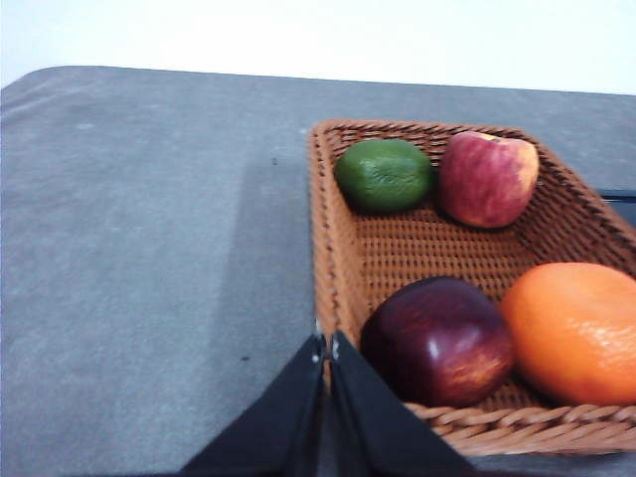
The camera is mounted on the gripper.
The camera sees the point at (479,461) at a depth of 21.2 cm.
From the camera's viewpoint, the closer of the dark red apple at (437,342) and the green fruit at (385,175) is the dark red apple.
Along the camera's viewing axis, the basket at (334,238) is 24.4 cm out.
